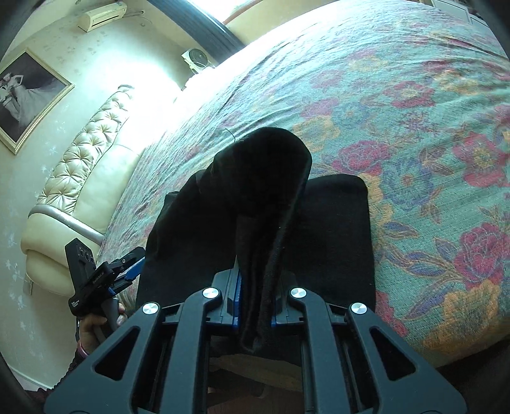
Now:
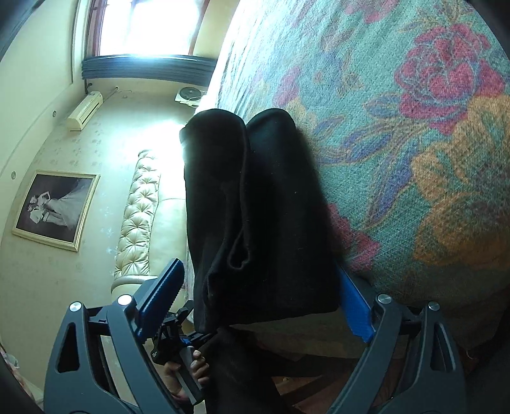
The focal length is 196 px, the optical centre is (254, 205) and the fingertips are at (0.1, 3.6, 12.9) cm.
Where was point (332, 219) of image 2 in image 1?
[381, 304]
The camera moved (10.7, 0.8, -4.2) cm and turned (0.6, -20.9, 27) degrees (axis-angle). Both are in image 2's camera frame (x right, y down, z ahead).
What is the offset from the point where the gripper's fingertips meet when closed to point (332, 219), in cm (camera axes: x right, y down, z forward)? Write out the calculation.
Match in image 1: (381, 304)
Lens distortion: too large to triangulate
Depth ~ 11.1 cm
Right of the camera ~ 4.7 cm
Down from the camera ~ 0.8 cm
Offset = (right, down, depth) - fingertips = (4.7, 0.8, 11.1) - (0.1, 3.6, 12.9) = (4.6, -2.8, -1.8) cm
Would the fingertips close on that exact spot? no
